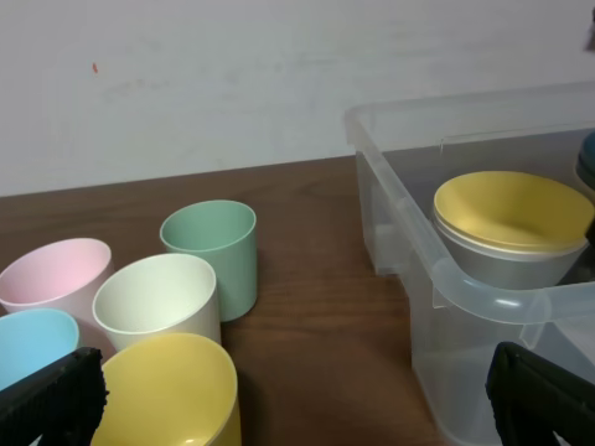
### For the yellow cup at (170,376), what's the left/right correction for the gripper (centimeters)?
6.6 centimetres to the left

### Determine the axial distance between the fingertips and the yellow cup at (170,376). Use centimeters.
9.4 centimetres

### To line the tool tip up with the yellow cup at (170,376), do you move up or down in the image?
down

